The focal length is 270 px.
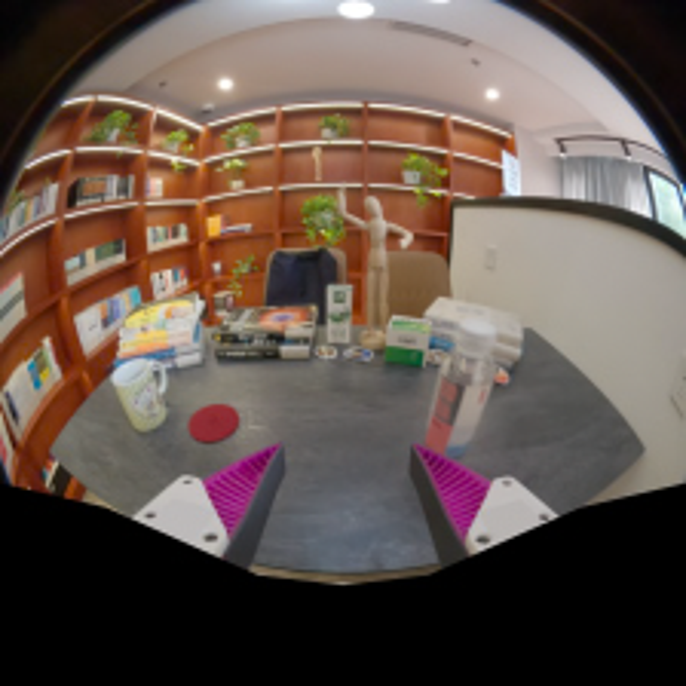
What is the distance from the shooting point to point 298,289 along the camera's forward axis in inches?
45.55

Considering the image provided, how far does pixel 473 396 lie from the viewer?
0.217 meters

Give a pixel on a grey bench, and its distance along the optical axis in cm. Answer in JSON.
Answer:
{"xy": [323, 460], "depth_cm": 31.8}

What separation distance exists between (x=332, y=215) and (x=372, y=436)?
2.186m

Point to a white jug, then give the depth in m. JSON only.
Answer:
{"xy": [142, 393], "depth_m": 0.311}

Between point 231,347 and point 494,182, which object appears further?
point 494,182

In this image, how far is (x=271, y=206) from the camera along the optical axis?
7.524 feet

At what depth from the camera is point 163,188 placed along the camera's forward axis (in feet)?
5.623

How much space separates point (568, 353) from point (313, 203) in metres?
2.178

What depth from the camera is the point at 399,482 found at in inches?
11.16

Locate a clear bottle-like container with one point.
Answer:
(454,399)

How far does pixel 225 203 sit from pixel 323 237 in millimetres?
1106

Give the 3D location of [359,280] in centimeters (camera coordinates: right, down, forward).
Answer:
(14.3, -58.2, 249.5)

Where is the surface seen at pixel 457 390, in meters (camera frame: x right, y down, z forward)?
(0.101, 0.044, 0.223)

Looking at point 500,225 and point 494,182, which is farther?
point 494,182

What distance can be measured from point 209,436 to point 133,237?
1929 millimetres

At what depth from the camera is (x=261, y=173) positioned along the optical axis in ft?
6.949

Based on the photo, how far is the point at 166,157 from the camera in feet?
4.569

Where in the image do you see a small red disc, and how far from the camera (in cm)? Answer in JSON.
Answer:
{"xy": [215, 424], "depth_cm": 36.5}

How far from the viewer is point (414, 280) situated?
1.172m

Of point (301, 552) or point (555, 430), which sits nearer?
point (301, 552)
